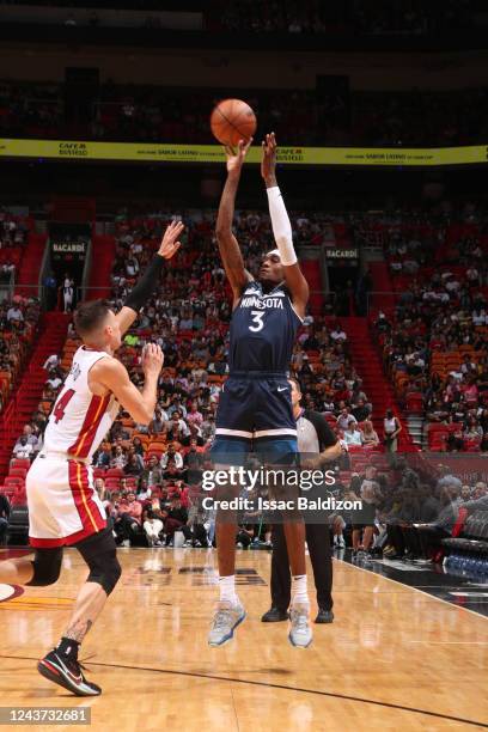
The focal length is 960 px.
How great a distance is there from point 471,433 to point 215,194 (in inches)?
614

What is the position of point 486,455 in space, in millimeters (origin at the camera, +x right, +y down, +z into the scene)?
(4001, 1472, 15859)

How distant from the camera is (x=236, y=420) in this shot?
554 cm

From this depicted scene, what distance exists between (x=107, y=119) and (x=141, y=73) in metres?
2.68

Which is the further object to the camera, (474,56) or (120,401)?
(474,56)

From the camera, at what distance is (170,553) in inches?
616

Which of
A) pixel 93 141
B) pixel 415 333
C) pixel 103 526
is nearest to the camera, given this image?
pixel 103 526

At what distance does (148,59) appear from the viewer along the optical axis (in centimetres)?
3231

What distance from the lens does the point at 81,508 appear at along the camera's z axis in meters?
4.86

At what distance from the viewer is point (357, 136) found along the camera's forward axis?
3184 centimetres

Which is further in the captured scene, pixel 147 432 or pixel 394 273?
pixel 394 273

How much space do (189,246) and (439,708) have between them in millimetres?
25630

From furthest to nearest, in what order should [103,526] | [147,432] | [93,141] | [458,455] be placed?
[93,141]
[147,432]
[458,455]
[103,526]

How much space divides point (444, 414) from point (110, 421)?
16773 mm

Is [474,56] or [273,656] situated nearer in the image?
[273,656]

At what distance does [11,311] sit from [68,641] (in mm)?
21052

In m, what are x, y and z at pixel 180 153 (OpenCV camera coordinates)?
(-2.00, -6.65, 30.08)

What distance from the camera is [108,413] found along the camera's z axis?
16.7 ft

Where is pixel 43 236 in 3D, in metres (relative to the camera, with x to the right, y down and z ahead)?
(-6.30, -4.08, 30.17)

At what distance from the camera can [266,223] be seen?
30.4m

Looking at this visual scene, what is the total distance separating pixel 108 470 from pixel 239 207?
1597 centimetres

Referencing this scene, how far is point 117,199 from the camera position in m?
32.5

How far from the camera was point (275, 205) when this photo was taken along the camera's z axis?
5.74m
